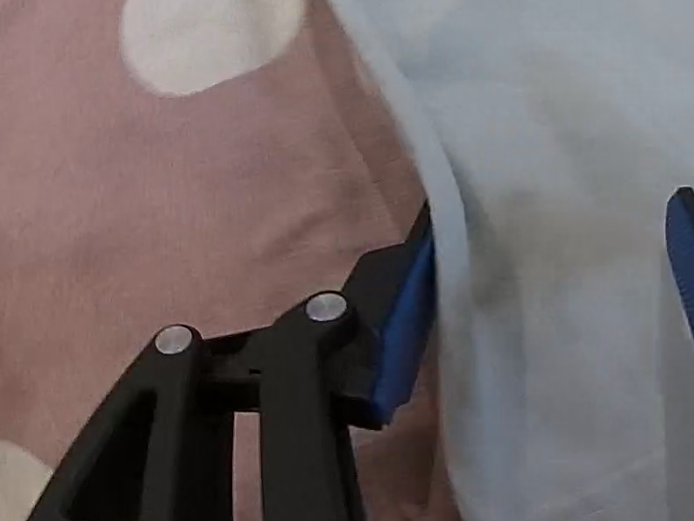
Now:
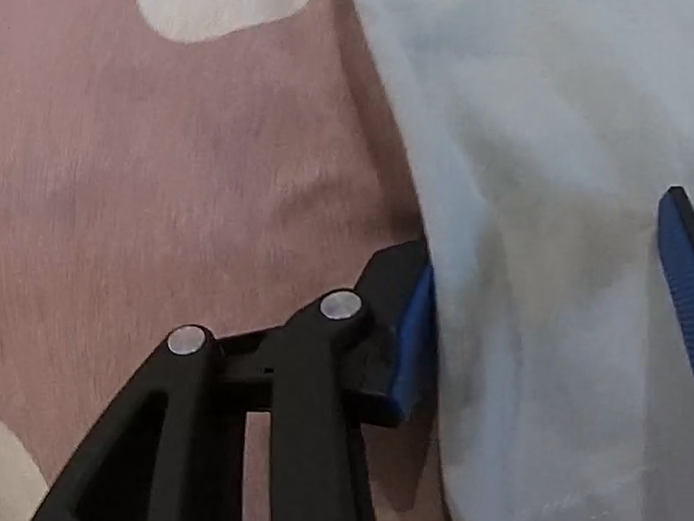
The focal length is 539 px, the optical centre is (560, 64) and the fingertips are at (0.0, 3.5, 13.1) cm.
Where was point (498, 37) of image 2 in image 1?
[486, 56]
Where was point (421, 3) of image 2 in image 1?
[406, 30]
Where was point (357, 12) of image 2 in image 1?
[350, 40]
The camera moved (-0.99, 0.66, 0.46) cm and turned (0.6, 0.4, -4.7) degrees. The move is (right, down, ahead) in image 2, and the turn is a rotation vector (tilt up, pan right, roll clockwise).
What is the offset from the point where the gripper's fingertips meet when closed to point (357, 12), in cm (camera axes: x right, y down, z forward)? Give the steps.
Match in image 1: (350, 40)
Lens distortion: too large to triangulate
Depth by eye ≈ 13.6 cm
Right of the camera ≈ -5.4 cm
Down from the camera ≈ -1.4 cm
From the fingertips = (right, down, depth) - fingertips = (-5.4, -1.4, 13.6) - (0.0, 3.5, 13.1) = (-5.4, -4.9, 0.5) cm
Between the fingers? no
